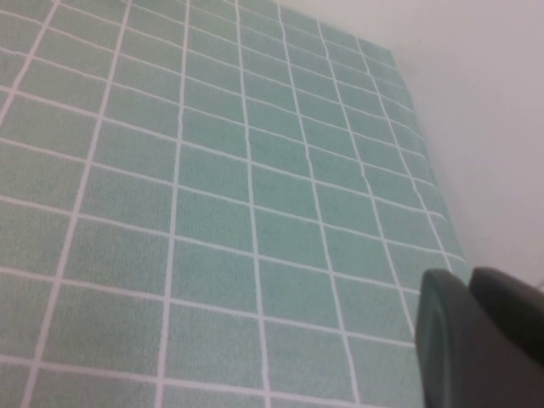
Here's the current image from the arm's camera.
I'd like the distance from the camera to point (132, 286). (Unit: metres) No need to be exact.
about 0.24 meters

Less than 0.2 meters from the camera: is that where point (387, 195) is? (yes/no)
no

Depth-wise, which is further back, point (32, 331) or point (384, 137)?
point (384, 137)

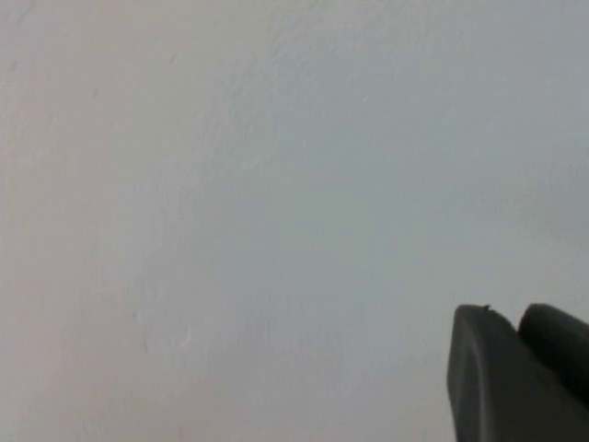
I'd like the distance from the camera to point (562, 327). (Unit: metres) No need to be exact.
about 0.10 meters

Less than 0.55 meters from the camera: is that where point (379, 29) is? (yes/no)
yes

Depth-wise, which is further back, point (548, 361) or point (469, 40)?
point (469, 40)

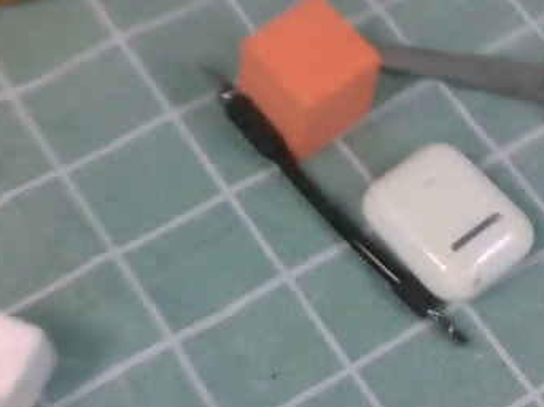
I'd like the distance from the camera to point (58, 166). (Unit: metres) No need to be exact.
about 0.36 meters

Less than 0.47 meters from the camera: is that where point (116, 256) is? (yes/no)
yes

